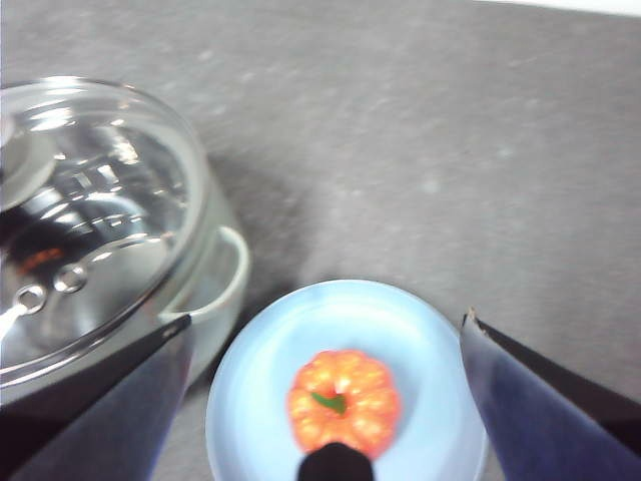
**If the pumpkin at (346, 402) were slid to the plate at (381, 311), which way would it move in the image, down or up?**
Up

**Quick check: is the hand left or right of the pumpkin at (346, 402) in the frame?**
Left

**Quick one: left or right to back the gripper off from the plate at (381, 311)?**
Left

